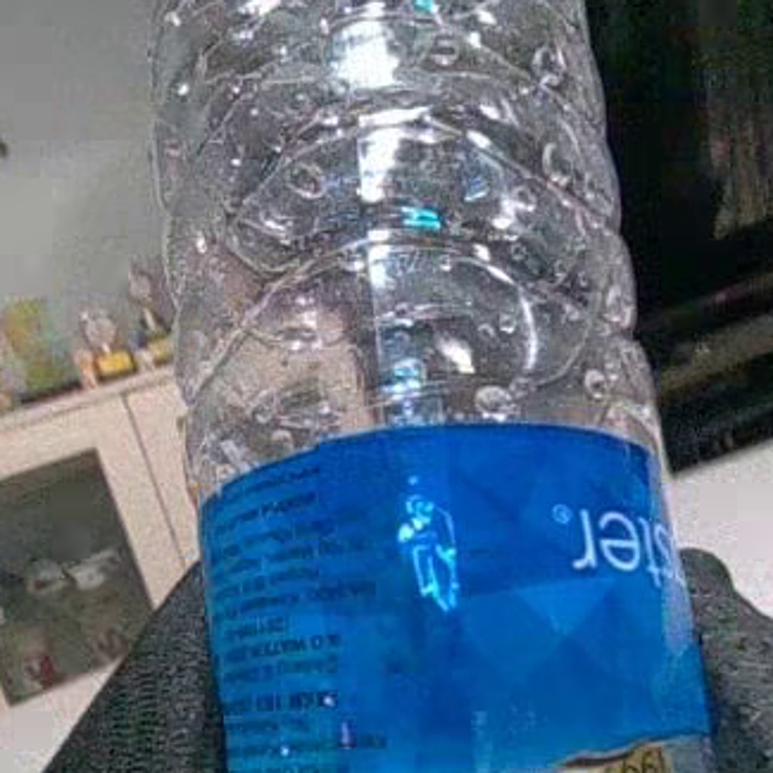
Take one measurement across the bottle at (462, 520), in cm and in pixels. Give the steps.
Real size ~ 3.8 cm
Edge pixels: (203, 544), (662, 502)
Apparent size = sqrt((662 - 203)**2 + (544 - 502)**2) = 461 px
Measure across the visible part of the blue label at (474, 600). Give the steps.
Real size ~ 3.7 cm
Edge pixels: (215, 650), (677, 561)
Apparent size = sqrt((677 - 215)**2 + (650 - 561)**2) = 470 px
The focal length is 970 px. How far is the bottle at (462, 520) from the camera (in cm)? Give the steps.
Depth = focal length * real size / apparent size = 970 * 3.8 / 461 = 8.0 cm
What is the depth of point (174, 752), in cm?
6.9
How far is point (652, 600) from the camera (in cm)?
7.4
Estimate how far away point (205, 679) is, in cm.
7.6
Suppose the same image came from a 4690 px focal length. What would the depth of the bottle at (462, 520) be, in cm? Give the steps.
Depth = focal length * real size / apparent size = 4690 * 3.8 / 461 = 38.7 cm
